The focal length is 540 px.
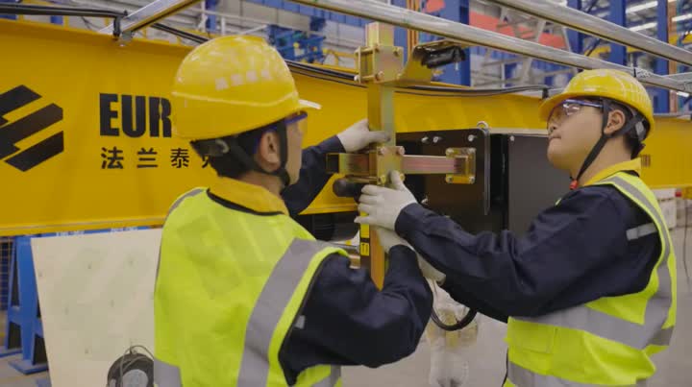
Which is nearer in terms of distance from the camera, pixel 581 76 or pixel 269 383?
pixel 269 383

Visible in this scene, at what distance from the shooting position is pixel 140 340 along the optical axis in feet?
11.9

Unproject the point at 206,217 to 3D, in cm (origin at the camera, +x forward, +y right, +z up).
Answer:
(115, -30, -5)

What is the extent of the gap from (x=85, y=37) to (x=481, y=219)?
1455mm

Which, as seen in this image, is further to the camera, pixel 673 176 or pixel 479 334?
pixel 479 334

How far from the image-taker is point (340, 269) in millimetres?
1062

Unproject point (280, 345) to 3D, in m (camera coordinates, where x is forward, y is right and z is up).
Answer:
(1.01, -0.12, -0.28)

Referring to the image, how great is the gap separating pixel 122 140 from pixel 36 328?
130 inches

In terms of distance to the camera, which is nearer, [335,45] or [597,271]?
[597,271]

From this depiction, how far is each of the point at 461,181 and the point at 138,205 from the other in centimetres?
93

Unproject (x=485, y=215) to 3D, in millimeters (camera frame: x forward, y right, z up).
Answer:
(2027, 525, -83)

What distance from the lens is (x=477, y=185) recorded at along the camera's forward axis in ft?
6.31

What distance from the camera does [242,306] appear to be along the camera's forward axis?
1.05m

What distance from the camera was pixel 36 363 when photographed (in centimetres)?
411

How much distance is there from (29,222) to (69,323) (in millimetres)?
2502

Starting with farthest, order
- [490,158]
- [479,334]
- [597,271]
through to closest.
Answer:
[479,334] → [490,158] → [597,271]

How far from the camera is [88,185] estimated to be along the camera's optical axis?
1385mm

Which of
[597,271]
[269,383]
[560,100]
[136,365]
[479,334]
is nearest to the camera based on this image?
[269,383]

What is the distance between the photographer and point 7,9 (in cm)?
122

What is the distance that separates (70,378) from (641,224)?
3347 mm

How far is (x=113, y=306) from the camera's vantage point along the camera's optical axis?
3605mm

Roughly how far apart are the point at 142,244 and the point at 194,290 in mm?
2929

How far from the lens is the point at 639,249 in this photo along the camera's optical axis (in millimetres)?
1450
